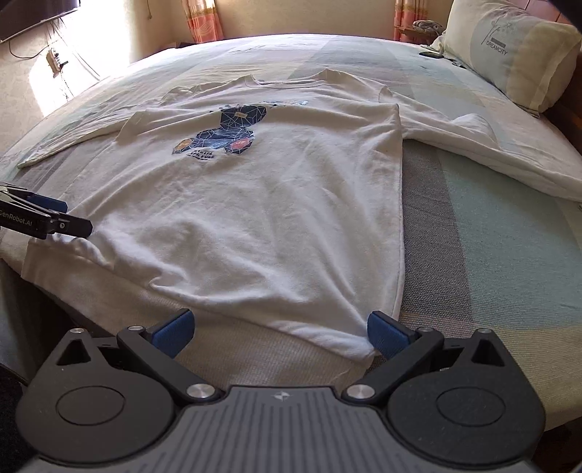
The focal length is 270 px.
The camera sees point (487, 97) at a depth of 42.0cm.
In this photo, of point (286, 168) and point (153, 353), the more distant one is point (286, 168).
Along the camera's viewing axis, point (356, 211) is 20.0cm out.
